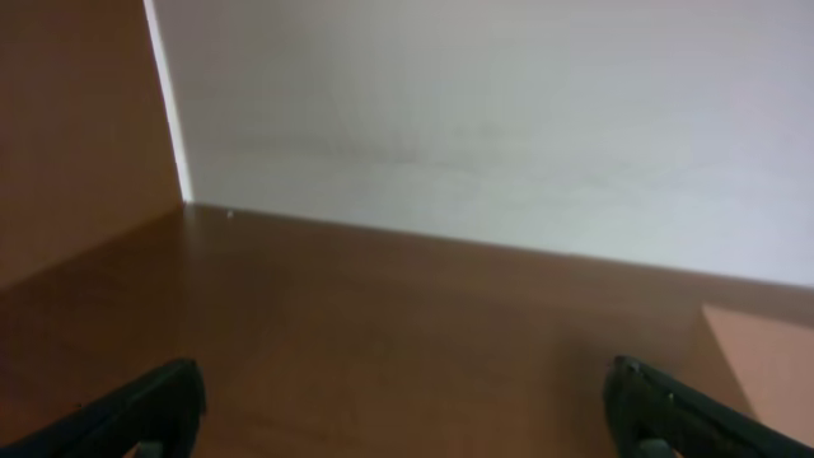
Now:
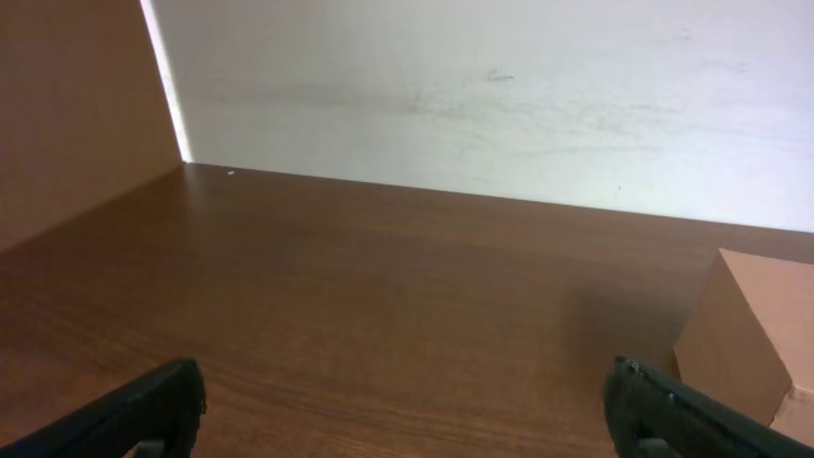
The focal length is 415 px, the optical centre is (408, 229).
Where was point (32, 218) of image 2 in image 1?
[32, 257]
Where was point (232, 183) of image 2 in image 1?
[231, 226]
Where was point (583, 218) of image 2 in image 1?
[573, 269]
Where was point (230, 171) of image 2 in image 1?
[230, 212]
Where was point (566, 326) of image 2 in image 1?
[556, 380]
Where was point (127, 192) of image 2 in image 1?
[128, 232]
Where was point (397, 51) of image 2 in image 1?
[396, 106]
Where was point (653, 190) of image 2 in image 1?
[640, 243]
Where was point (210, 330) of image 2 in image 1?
[205, 378]
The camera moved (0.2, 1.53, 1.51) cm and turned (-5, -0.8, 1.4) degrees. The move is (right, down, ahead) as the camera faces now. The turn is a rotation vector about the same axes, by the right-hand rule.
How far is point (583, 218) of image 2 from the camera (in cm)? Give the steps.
Match in image 1: (573, 269)
Lens distortion: small
Without the rotation = (573, 269) rotated by (5, 0.8, -1.4) degrees = (580, 229)
Disparity in y = 229 - 218 = 11 px
Pixels from centre = 229 - 229 = 0 px
Depth = (focal length · move down - pixels from centre · move ahead) / disparity = (415 · 1.53 - 0 · 1.51) / 11 = (634.95 - 0) / 11 = 634.95 / 11 = 57.7 cm
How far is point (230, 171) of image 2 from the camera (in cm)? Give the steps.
Match in image 1: (230, 212)
Lens distortion: small
Without the rotation = (230, 212) rotated by (5, 0.8, -1.4) degrees = (235, 180)
Disparity in y = 180 - 171 = 9 px, too small to triangulate
Estimated depth ≈ 69.6 cm
